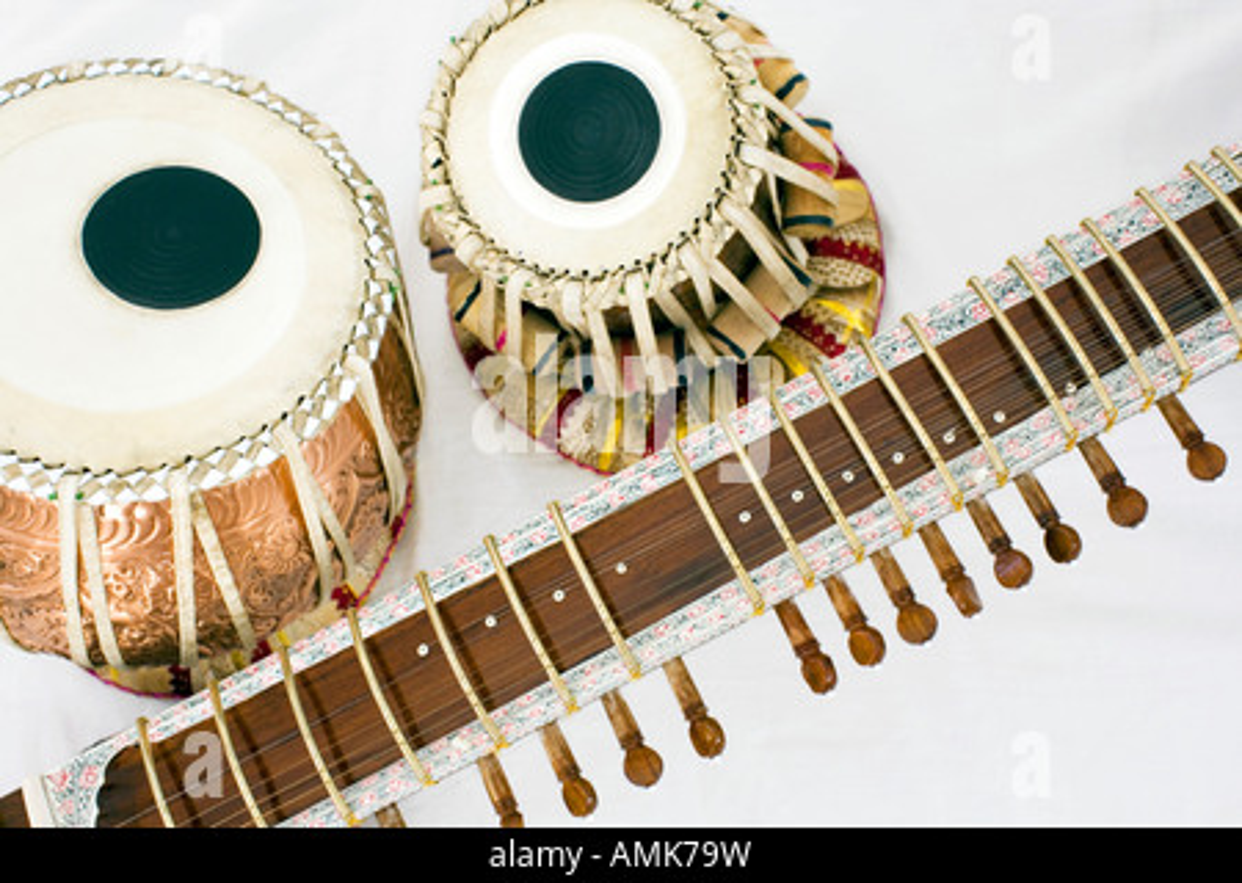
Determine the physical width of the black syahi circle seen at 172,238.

85 mm.

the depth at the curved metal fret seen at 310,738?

911 mm.

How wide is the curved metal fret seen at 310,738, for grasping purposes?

6 mm.

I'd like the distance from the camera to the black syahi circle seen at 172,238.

889 mm.

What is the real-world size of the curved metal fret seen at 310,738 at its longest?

103 mm.

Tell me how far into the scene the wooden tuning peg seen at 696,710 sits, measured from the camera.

907 mm.

